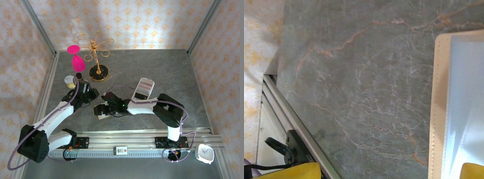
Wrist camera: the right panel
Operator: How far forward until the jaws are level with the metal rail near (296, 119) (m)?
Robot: 0.22
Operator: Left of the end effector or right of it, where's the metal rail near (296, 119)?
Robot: left
